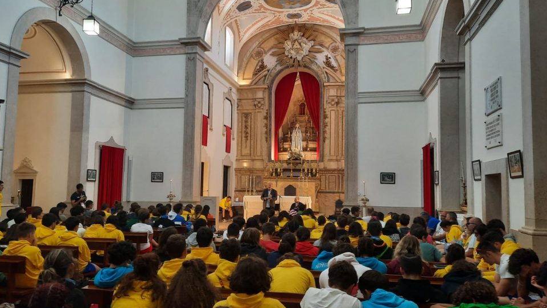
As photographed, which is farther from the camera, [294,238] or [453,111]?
[453,111]

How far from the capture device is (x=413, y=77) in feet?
43.7

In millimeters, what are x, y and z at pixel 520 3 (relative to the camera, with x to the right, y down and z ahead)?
(3158, -1921, 5634)

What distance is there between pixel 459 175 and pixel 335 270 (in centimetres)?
846

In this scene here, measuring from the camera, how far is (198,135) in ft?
49.1

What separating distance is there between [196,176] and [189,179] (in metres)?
0.33

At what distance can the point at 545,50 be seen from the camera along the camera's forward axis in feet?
17.5

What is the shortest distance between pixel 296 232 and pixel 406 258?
264 cm

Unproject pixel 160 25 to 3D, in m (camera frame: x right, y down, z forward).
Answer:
(-3.83, -4.37, 14.97)

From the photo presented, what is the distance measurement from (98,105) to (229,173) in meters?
8.75

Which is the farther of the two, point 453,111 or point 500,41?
point 453,111

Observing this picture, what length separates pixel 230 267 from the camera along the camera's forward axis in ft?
12.6

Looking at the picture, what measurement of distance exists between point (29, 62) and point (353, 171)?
9.99 meters

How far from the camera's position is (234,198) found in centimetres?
2132

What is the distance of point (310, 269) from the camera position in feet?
17.6

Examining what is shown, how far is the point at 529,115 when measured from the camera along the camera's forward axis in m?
5.32

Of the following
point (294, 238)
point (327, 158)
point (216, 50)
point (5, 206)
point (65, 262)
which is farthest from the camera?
point (327, 158)

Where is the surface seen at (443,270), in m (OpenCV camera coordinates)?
(1.66, 1.14, 4.33)

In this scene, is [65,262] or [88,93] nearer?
[65,262]

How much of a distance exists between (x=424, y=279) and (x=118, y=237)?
4.21m

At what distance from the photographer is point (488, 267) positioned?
4.85m

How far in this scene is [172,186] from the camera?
47.7ft

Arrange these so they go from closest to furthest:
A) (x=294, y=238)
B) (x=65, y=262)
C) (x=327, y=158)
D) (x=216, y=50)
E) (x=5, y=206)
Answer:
(x=65, y=262) < (x=294, y=238) < (x=5, y=206) < (x=216, y=50) < (x=327, y=158)
